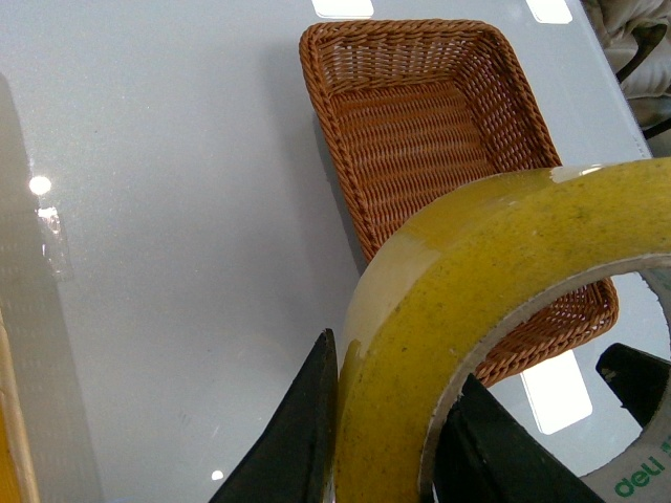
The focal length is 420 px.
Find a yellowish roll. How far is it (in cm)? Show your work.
Location: (493, 262)
Endpoints: (336, 433), (624, 163)
Size in the image = √((624 − 336)² + (433 − 163)²) = 395 px
Physical size ≈ 6.4 cm
Distance from the camera = focal length × physical size ÷ size in the image = 420 × 6.4 ÷ 395 = 6.8 cm
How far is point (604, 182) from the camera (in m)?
0.065
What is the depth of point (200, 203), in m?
0.362
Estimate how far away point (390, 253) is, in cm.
9.9
